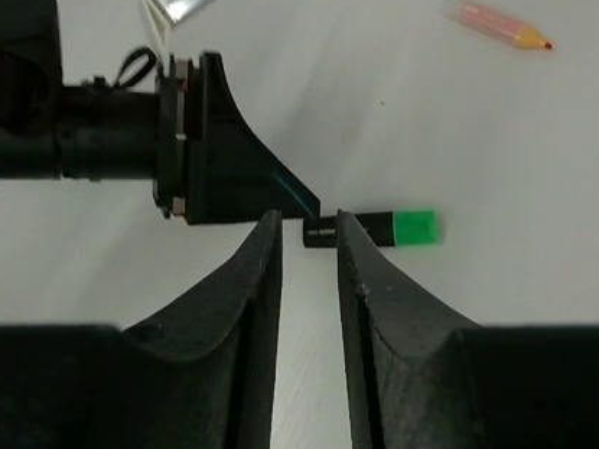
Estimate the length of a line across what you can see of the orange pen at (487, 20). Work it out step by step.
Actual size ≈ 10.7 cm
Edge pixels: (444, 3), (551, 46)
Size in pixels = √((551 - 444)² + (46 - 3)²) = 115 px
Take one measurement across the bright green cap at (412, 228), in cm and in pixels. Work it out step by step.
Actual size ≈ 3.2 cm
Edge pixels: (395, 229), (436, 227)
Size in pixels = √((436 - 395)² + (229 - 227)²) = 41 px
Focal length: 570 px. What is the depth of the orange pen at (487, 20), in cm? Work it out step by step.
Distance = focal length · actual size / size in pixels = 570 · 10.7 / 115 = 53.0 cm
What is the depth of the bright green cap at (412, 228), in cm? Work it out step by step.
Distance = focal length · actual size / size in pixels = 570 · 3.2 / 41 = 44.5 cm
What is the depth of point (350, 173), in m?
0.480
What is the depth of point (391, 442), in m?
0.058
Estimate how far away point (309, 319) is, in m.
0.433
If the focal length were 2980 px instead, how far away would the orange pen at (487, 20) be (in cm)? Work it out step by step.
Distance = focal length · actual size / size in pixels = 2980 · 10.7 / 115 = 277.3 cm
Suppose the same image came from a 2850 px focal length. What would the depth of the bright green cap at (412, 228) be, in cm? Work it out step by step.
Distance = focal length · actual size / size in pixels = 2850 · 3.2 / 41 = 222.4 cm
